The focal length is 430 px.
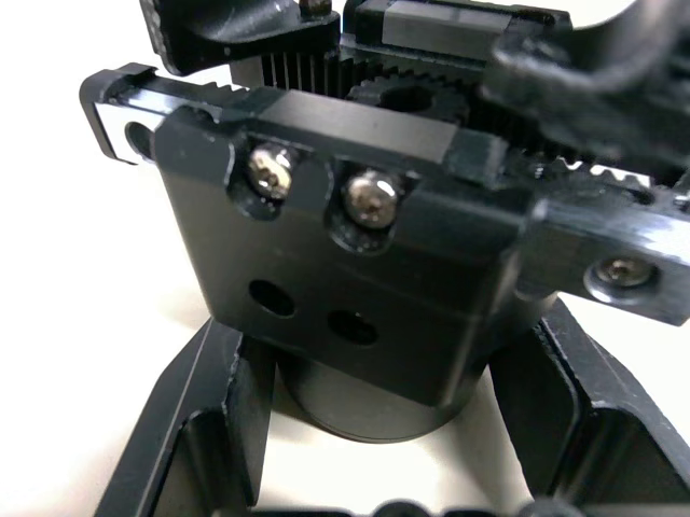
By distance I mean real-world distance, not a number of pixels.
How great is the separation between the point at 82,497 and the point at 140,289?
4.8 centimetres

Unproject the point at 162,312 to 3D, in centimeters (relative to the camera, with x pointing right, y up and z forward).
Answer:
(-4.5, -1.4, 10.4)

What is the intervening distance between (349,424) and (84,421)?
0.182 ft

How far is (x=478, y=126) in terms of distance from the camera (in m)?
0.060

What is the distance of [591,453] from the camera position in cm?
6.0

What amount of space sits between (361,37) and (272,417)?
2.75 inches

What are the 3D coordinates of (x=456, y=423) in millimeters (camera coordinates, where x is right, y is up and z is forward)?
(23, -35, 89)

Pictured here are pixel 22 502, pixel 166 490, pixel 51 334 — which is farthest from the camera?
pixel 51 334

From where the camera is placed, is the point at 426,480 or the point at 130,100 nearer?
the point at 130,100

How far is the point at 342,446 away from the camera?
0.272 ft

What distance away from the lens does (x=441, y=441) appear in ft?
0.283

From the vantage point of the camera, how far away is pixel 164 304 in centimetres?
10.6

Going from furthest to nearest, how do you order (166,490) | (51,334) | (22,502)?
1. (51,334)
2. (22,502)
3. (166,490)

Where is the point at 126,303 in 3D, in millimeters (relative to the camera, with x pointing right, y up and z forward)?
(-55, -12, 106)

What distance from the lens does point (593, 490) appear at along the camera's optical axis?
0.061 metres

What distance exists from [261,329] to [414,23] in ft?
0.164

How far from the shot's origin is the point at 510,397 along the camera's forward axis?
7.3 centimetres

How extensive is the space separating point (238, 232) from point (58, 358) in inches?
2.89

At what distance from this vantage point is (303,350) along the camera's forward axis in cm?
6.0

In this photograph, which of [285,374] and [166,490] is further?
[285,374]

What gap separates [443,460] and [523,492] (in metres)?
0.016

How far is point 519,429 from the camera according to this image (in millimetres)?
72

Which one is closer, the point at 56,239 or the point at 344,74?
the point at 344,74
